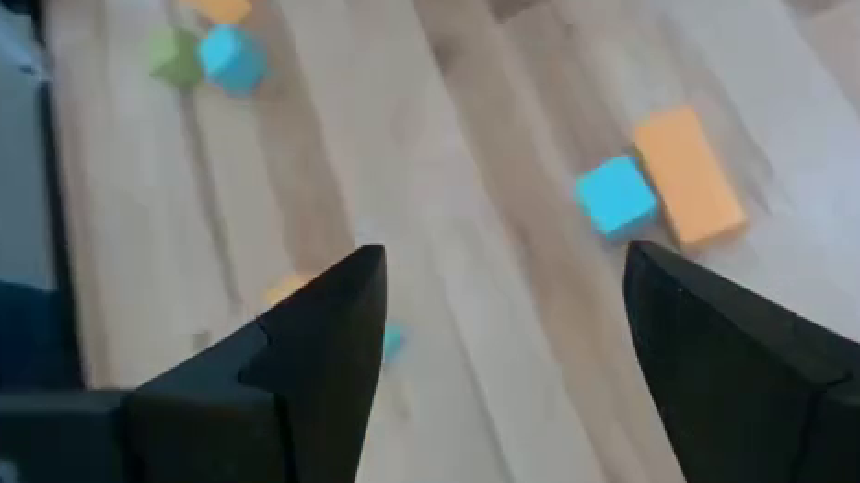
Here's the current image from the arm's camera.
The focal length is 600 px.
Is `depth(the cube located at (x=175, y=69)) - depth(the light blue block located at (x=617, y=200))` negative or positive?
positive
To focus on the orange block located at (x=698, y=200) instead of the cube located at (x=175, y=69), should a photographer set the lens nearer or farther?
nearer
Suppose a robot drags the orange block located at (x=698, y=200) a little to the right. Relative to the image, is that toward the centre or away from the centre?
away from the centre
Suppose wrapping paper unrolled sideways across the frame reached the light blue block located at (x=617, y=200) first and the cube located at (x=175, y=69) second. Which edge, right or left, did it start at?
right
If a flashlight at the orange block located at (x=698, y=200) were aimed straight at the cube located at (x=175, y=69), which way across the photo would its beam point, left or right?
left
If I widen the canvas only on the side where the light blue block located at (x=617, y=200) lies relative to the gripper, do I extend the right or left edge?
right
